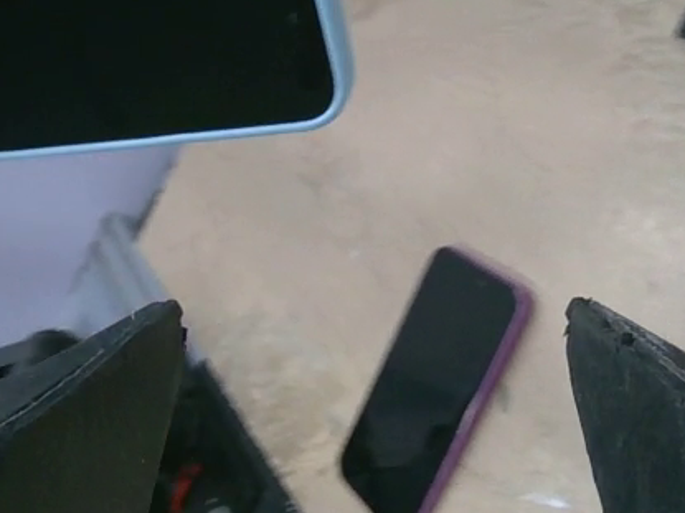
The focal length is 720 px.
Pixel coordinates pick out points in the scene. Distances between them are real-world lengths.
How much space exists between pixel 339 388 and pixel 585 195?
18.8 centimetres

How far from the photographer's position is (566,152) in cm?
35.5

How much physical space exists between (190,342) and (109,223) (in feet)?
0.74

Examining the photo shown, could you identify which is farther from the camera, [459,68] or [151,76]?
[459,68]

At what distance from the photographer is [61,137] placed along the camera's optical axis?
0.20 meters

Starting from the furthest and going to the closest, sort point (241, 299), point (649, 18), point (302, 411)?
point (241, 299) > point (302, 411) > point (649, 18)

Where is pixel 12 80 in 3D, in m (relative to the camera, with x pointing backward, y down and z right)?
(-0.190, -0.046, -0.086)

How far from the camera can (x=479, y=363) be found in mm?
355

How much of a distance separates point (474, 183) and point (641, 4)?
124mm

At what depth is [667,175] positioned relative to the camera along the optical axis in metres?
0.31

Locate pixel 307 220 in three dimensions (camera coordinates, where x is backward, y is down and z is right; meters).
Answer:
(-0.501, -0.025, -0.024)

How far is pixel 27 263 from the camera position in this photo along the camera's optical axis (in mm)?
734

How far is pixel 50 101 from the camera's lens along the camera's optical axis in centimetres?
19.1

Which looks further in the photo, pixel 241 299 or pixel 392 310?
pixel 241 299

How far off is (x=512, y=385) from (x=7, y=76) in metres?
0.26

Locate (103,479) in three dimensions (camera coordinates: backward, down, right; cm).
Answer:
(-11.2, 3.4, -3.6)

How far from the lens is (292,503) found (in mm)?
442

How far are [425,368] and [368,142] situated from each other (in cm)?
16.4

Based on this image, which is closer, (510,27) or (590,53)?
(590,53)

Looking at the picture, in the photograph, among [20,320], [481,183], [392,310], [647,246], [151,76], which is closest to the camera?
[151,76]

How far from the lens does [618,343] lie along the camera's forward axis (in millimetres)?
115

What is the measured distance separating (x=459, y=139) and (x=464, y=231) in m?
0.06

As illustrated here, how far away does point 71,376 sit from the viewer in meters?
0.10
